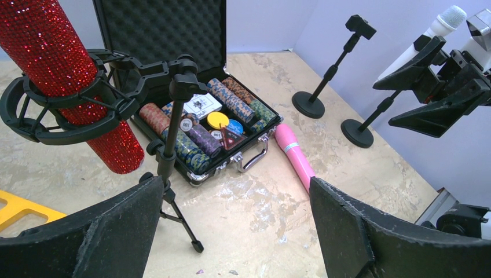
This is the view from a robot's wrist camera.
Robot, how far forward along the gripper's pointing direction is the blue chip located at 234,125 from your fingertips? 32.9 cm
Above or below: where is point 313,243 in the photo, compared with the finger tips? Below
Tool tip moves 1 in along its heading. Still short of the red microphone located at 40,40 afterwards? Yes
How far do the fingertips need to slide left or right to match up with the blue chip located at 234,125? Left 2.6 cm
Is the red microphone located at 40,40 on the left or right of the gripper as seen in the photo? Left
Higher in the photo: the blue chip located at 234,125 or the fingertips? The blue chip located at 234,125
